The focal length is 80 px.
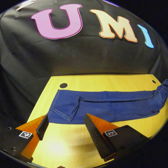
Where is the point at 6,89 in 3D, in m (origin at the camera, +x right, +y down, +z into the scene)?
(-0.676, 0.057, 0.387)

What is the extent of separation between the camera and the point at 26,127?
6.2cm

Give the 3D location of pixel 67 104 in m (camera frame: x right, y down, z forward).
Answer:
(-0.083, 0.121, 0.361)

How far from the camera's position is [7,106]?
360 mm

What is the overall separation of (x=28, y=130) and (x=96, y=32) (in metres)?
0.513

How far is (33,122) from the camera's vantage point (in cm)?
8.1

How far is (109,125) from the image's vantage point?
0.296 ft

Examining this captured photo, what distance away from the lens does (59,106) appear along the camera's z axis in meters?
0.354

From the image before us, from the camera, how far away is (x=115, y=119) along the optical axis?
0.939 feet

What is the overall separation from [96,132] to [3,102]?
0.726 metres

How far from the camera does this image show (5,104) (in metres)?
0.339

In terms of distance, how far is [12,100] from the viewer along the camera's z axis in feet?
1.446
